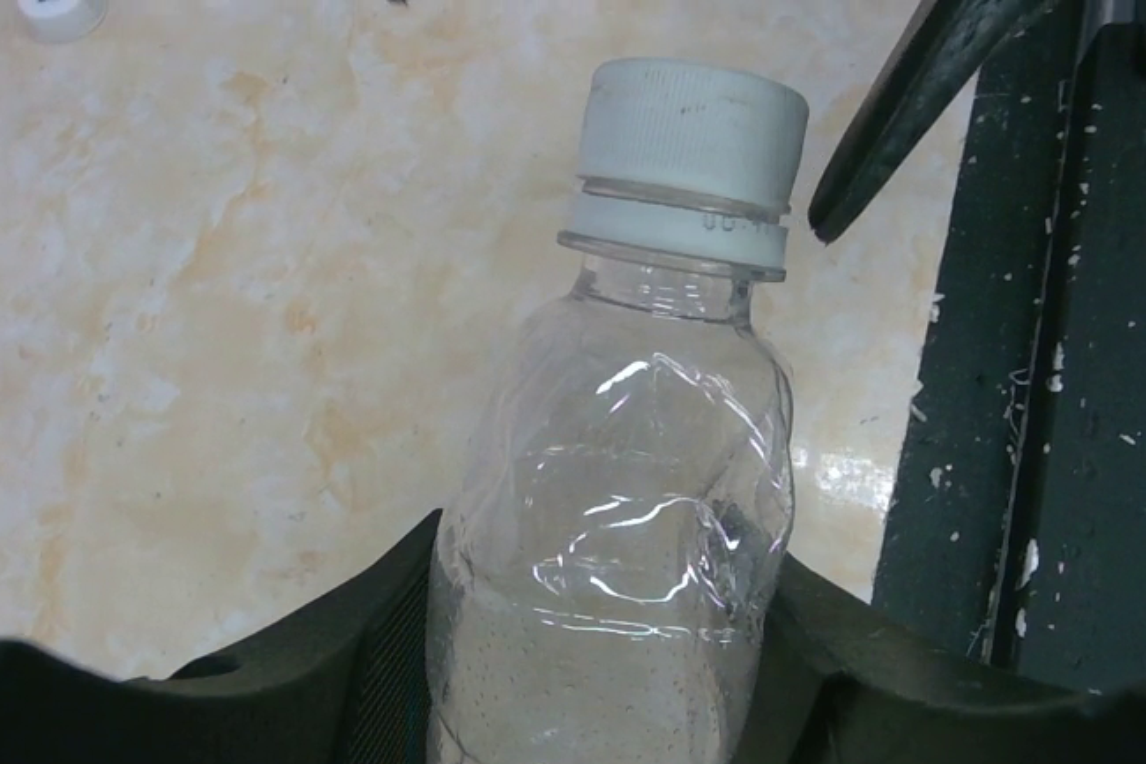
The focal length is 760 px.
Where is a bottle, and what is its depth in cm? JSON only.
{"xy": [619, 516], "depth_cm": 9.1}
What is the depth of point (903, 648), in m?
0.083
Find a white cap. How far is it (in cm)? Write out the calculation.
Location: (697, 127)
Edges: (583, 143), (794, 181)
Span in the image = √((794 - 583)² + (181 - 143)²) = 214 px
Actual span ≈ 2.7 cm
Distance from the camera = focal length · actual span / span in the image = 760 · 2.7 / 214 = 9.6 cm
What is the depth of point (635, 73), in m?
0.091
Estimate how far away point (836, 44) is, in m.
0.292
